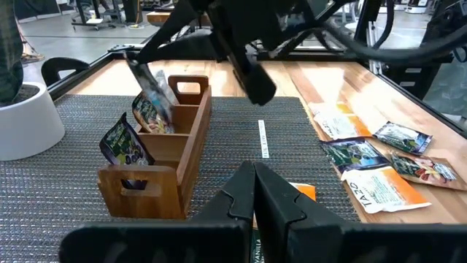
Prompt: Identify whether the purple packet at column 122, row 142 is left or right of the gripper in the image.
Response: left

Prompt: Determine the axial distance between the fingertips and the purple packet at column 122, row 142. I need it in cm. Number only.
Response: 13.2

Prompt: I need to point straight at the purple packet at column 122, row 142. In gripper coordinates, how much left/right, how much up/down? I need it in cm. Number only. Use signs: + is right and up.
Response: (-12.9, -3.8)

